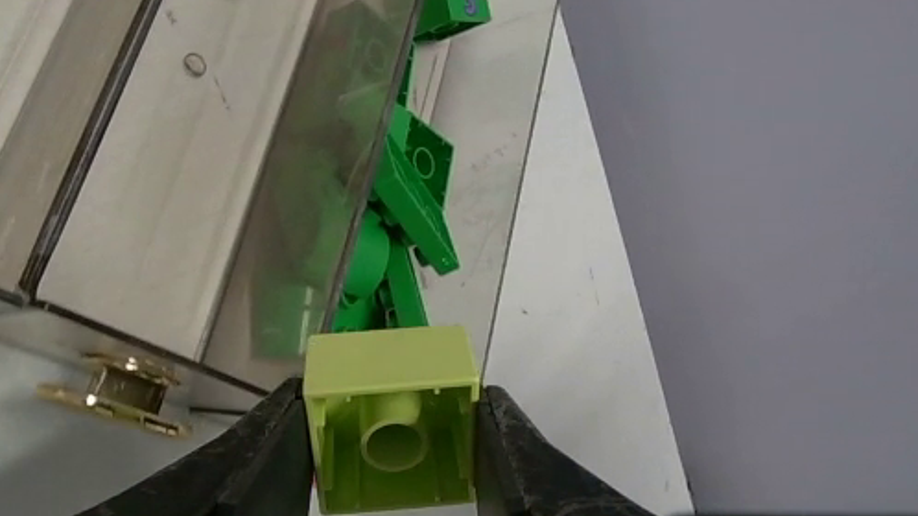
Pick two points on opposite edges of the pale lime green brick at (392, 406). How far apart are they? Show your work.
Physical size ≈ 3.5 cm
Edges: (387, 331), (401, 508)
Size in the image = √((401 − 387)² + (508 − 331)²) = 178 px
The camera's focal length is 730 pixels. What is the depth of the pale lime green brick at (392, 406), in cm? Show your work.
Depth = focal length × physical size ÷ size in the image = 730 × 3.5 ÷ 178 = 14.4 cm
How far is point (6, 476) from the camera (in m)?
0.198
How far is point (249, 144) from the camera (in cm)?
26.5
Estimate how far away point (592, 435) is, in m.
0.450
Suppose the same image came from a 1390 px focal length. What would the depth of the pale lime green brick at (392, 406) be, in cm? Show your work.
Depth = focal length × physical size ÷ size in the image = 1390 × 3.5 ÷ 178 = 27.3 cm
